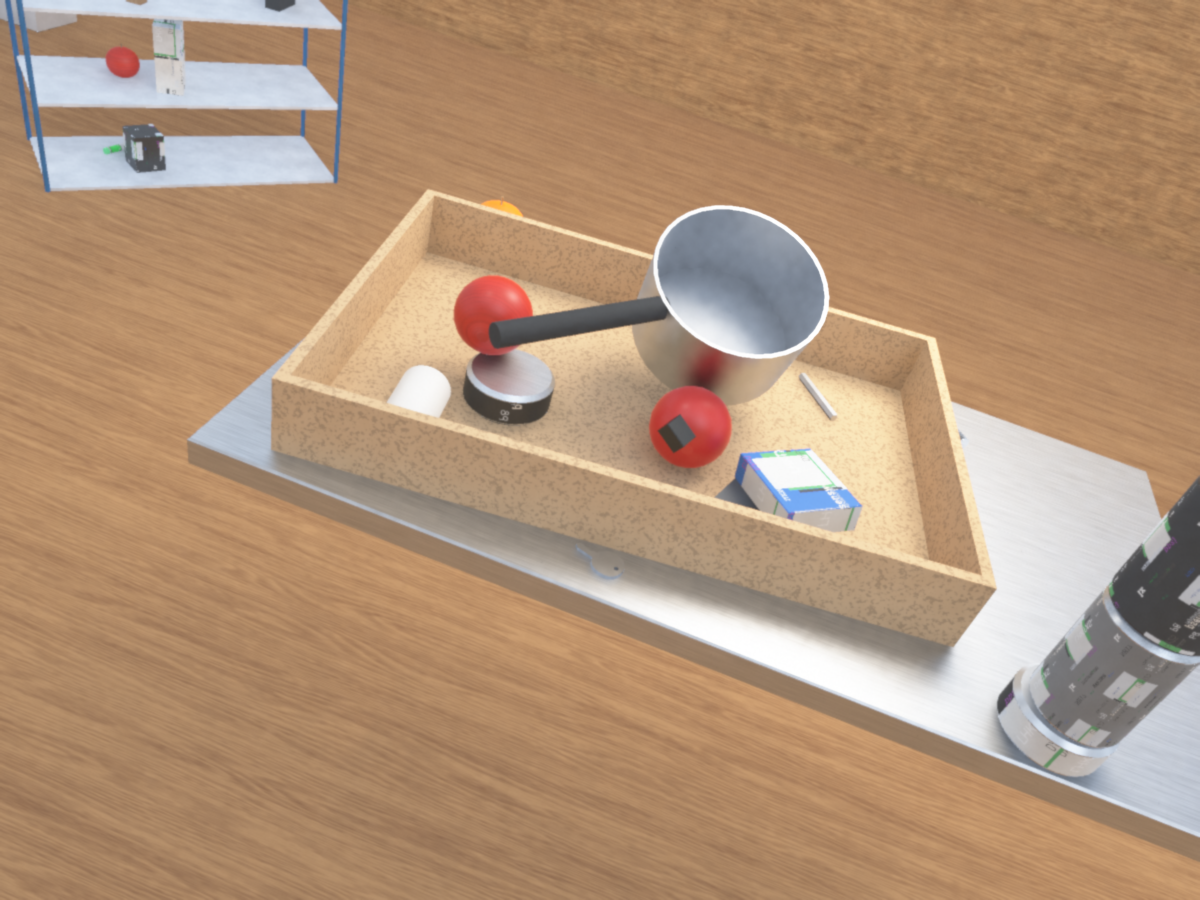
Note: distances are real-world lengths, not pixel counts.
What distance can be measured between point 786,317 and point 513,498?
366 mm

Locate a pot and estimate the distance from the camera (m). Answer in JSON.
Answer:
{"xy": [716, 295], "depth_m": 0.958}

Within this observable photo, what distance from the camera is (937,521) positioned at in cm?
86.7

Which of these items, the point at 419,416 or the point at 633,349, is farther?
the point at 633,349

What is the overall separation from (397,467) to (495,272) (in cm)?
39.0

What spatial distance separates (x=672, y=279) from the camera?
0.955 metres

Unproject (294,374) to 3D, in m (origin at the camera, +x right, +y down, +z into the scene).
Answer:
(-0.247, -0.061, 0.747)

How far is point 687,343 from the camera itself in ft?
2.727

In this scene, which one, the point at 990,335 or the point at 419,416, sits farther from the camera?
the point at 990,335

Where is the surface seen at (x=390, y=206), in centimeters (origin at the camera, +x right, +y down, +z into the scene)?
(-58.4, -67.9, 257.8)

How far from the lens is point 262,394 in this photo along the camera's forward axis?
0.826 meters

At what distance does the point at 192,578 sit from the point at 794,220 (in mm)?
2370

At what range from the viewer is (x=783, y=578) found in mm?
768

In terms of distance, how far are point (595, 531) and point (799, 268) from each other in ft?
1.132

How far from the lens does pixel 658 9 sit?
3.589 meters

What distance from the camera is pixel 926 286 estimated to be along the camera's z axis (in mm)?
3007

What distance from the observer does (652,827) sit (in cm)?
132.8

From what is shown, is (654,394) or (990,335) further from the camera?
(990,335)

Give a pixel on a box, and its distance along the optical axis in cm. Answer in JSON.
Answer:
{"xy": [798, 489], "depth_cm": 79.5}
